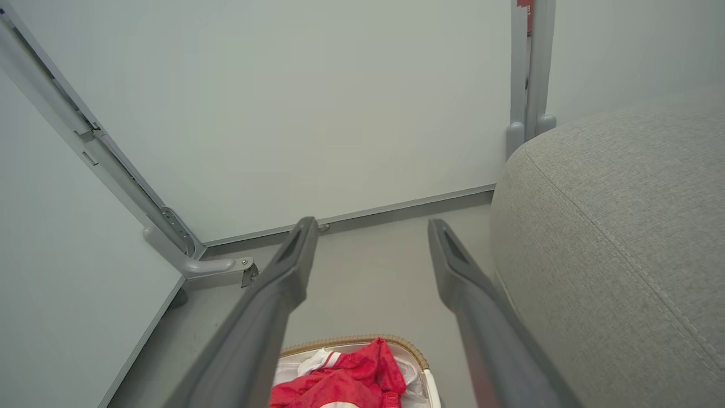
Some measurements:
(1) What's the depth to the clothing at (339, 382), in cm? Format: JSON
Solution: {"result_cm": 33.8}
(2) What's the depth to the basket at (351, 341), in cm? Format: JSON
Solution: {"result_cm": 39.0}
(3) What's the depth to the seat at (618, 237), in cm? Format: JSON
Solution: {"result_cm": 21.4}
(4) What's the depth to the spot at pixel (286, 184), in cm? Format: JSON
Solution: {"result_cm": 69.4}
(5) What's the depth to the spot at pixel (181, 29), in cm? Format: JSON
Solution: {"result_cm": 49.7}
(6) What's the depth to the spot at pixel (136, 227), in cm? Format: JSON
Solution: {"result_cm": 61.5}
